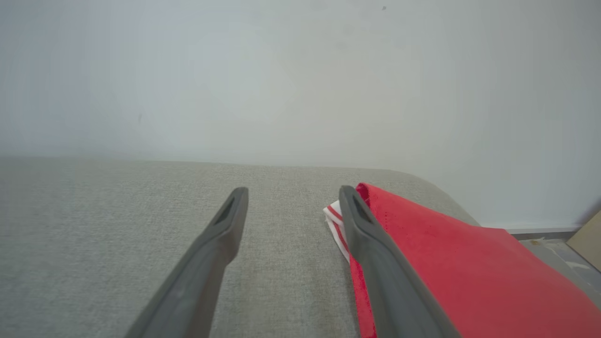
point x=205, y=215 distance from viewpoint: 20.2 centimeters
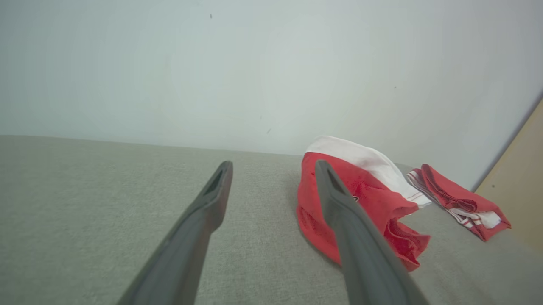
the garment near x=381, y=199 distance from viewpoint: 22.9 centimeters
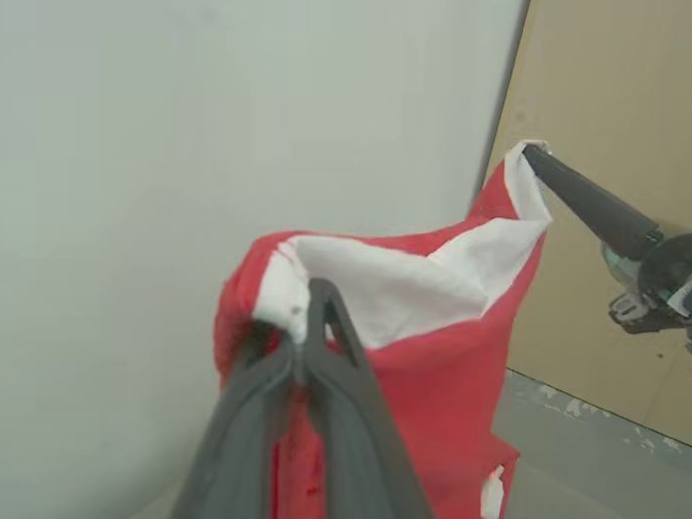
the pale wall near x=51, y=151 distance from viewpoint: 43.0 centimeters
